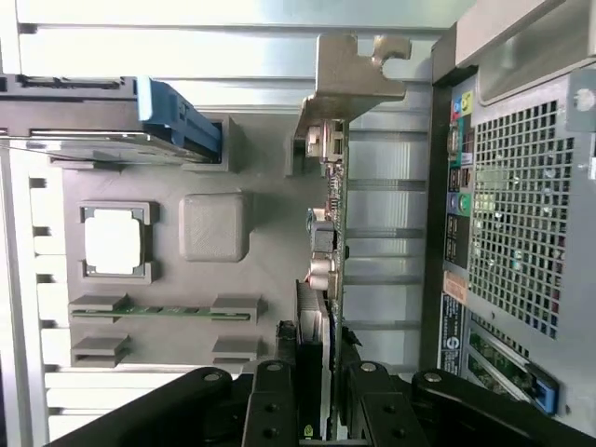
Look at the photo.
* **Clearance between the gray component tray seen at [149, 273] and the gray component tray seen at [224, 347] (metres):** 0.071
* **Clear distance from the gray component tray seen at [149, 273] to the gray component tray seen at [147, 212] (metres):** 0.029
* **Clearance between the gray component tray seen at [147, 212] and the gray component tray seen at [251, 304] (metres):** 0.077
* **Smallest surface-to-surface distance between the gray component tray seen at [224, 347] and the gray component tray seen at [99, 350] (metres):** 0.072
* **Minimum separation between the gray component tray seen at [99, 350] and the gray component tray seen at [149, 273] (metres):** 0.041
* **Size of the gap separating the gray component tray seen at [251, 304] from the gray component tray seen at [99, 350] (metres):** 0.079
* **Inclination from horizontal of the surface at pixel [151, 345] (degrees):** 1
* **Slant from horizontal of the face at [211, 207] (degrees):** 7
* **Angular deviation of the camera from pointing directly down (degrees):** 6
